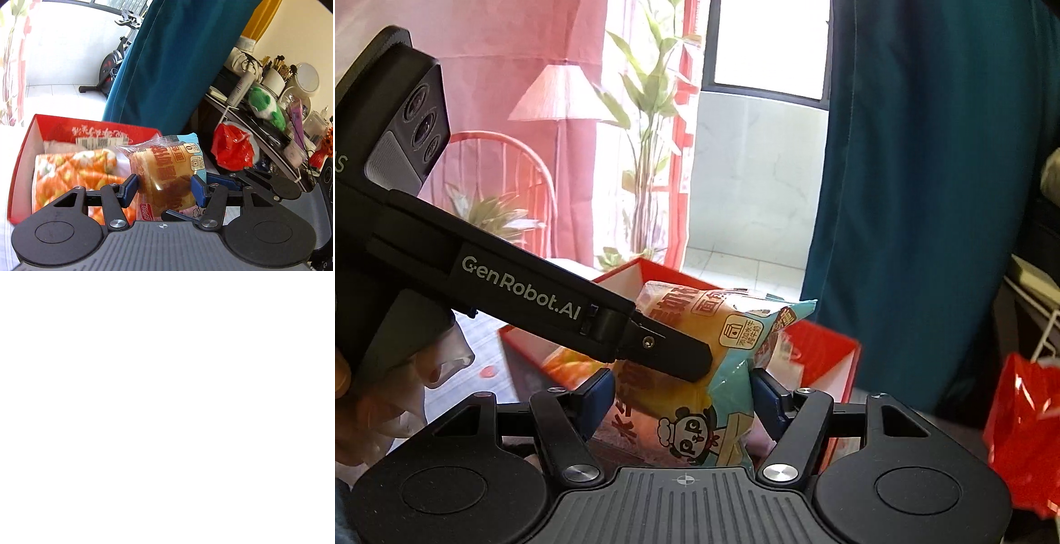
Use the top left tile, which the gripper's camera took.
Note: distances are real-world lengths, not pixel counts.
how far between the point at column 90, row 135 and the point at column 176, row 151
Approximately 24 cm.
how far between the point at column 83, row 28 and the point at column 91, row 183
Approximately 183 cm.
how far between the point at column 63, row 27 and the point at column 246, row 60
Approximately 177 cm.
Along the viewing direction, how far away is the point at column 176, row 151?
Approximately 15 cm.
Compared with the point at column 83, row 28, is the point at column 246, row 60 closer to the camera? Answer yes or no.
Yes.
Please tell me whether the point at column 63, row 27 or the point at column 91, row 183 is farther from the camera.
The point at column 63, row 27.
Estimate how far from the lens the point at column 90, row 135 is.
Approximately 32 cm.
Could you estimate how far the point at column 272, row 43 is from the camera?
Approximately 63 cm.
